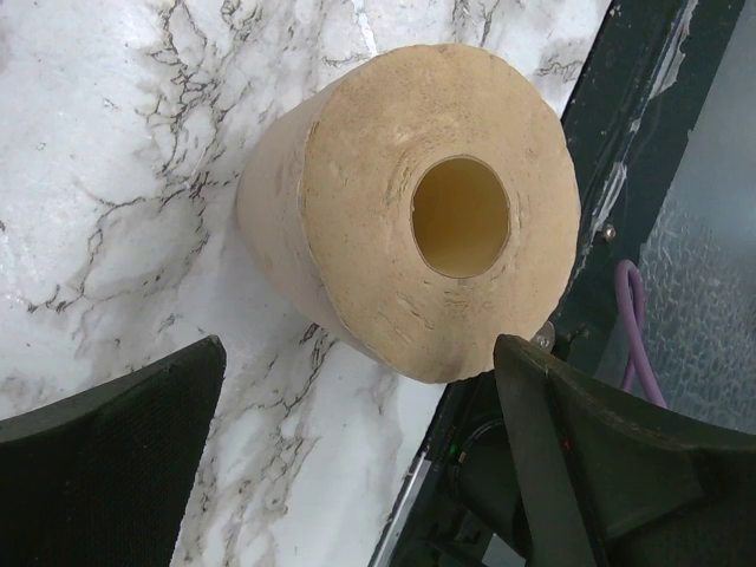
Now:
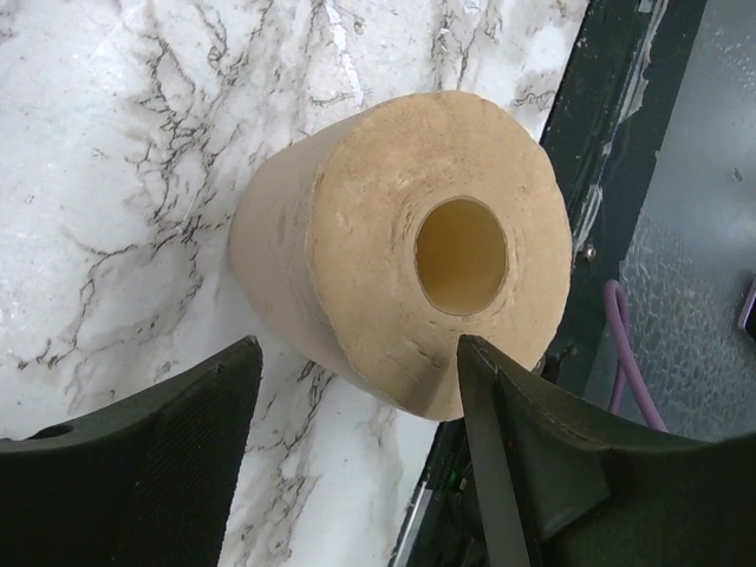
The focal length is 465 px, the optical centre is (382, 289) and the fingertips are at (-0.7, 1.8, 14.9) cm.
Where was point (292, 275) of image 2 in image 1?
[286, 227]
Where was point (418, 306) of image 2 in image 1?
[412, 265]
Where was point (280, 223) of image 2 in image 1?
[278, 175]
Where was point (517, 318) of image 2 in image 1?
[517, 285]
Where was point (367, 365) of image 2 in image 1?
[357, 321]
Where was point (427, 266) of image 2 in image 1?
[423, 224]
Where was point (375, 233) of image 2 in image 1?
[369, 187]
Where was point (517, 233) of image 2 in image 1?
[522, 197]
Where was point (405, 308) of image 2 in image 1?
[398, 265]
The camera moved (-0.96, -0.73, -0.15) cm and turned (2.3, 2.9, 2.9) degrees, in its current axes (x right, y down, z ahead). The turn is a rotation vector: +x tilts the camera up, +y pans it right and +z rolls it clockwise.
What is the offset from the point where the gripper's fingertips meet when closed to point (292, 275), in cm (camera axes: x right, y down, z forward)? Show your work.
In image 1: (286, 227)
Lens distortion: small
With the camera's turn undone = (286, 227) rotated by (-2.3, -2.9, -2.9) degrees = (259, 251)
Shift in x = 259 - 292 = -33 px
Pixels from centre = 259 - 382 = -123 px
Depth = (focal length · move right - pixels from centre · move ahead) / shift = (465 · (-0.96) - (-123) · (-0.15)) / (-33) = (-446.4 - 18.45) / (-33) = -464.85 / (-33) = 14.1 cm
Right of the camera = (x - centre x) · depth / focal length = (292 - 382) · 14.1 / 465 = -2.7 cm
Down from the camera = (y - centre y) · depth / focal length = (275 - 289) · 14.1 / 465 = -0.4 cm
From the fingertips = (right, down, depth) - fingertips = (-2.7, -0.4, 14.1) - (-0.7, 1.8, 14.9) = (-2.0, -2.2, -0.8) cm
Between the fingers? no
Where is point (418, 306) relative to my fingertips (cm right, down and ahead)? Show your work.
In image 1: (412, 265)
Lens distortion: small
With the camera's turn undone = (412, 265) rotated by (-2.3, -2.9, -2.9) degrees = (388, 283)
Shift in x = 388 - 418 = -30 px
Pixels from centre = 388 - 382 = 6 px
Depth = (focal length · move right - pixels from centre · move ahead) / shift = (465 · (-0.96) - 6 · (-0.15)) / (-30) = (-446.4 - (-0.9)) / (-30) = -445.5 / (-30) = 14.8 cm
Right of the camera = (x - centre x) · depth / focal length = (418 - 382) · 14.8 / 465 = 1.1 cm
Down from the camera = (y - centre y) · depth / focal length = (306 - 289) · 14.8 / 465 = 0.5 cm
From the fingertips = (right, down, depth) - fingertips = (1.1, 0.5, 14.8) - (-0.7, 1.8, 14.9) = (1.8, -1.3, -0.1) cm
Between the fingers? maybe
